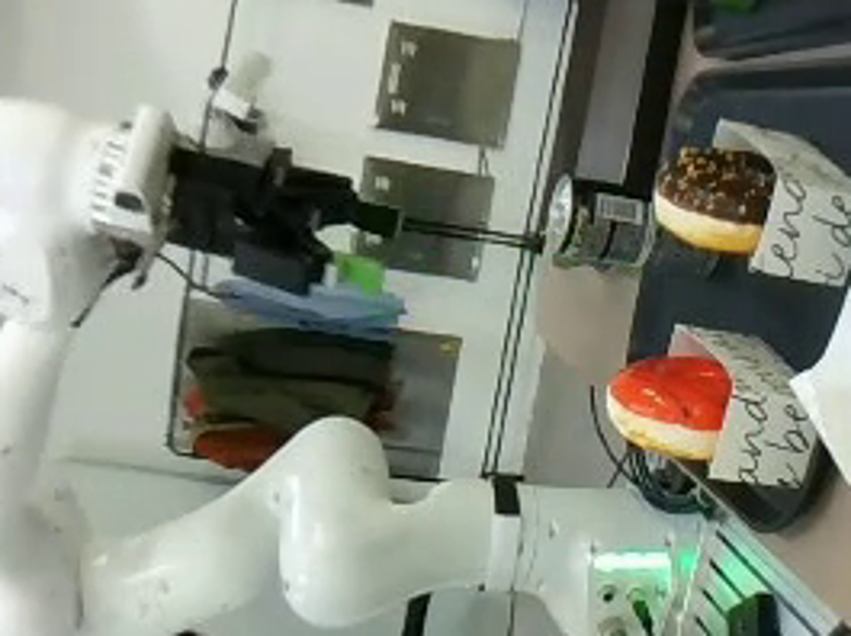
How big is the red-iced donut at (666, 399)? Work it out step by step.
Physical size ≈ 5.5 cm
Opposite edges: (669, 358), (669, 454)
Size in pixels = 454 - 358 = 96 px
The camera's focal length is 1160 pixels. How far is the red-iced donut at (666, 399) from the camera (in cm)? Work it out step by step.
Depth = focal length * physical size / size in pixels = 1160 * 5.5 / 96 = 66.5 cm
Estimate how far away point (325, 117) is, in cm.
387.8
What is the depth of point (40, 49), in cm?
370.0
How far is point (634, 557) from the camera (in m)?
1.143
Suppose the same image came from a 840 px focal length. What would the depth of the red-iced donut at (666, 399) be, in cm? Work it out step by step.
Depth = focal length * physical size / size in pixels = 840 * 5.5 / 96 = 48.1 cm
